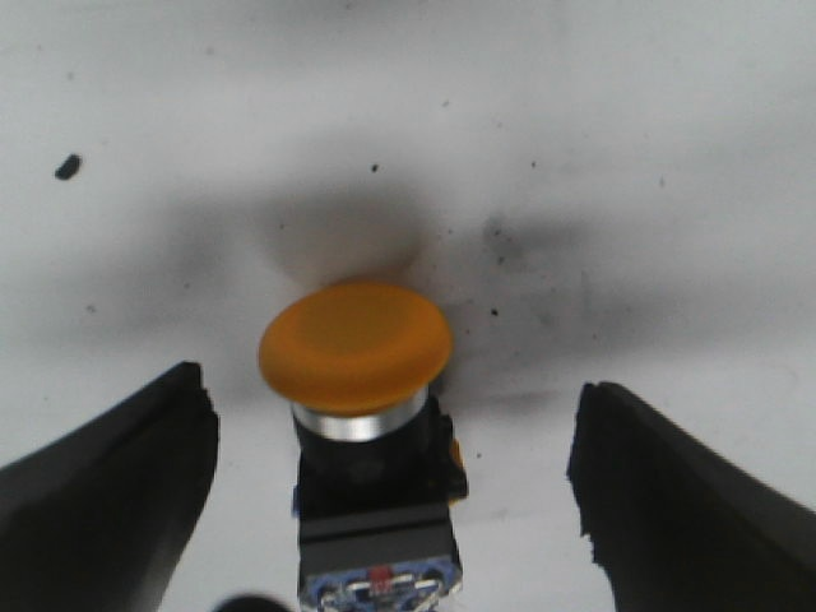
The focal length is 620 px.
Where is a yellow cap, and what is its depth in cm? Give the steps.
Location: (352, 349)
Edge pixels: (273, 387), (437, 309)
Size in pixels = sqrt((437 - 273)^2 + (387 - 309)^2) = 182 px
Physical size ≈ 3.6 cm
Depth = focal length * physical size / size in pixels = 620 * 3.6 / 182 = 12.3 cm
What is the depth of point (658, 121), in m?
0.134
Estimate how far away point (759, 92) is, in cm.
13.4
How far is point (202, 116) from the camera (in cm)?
12.4
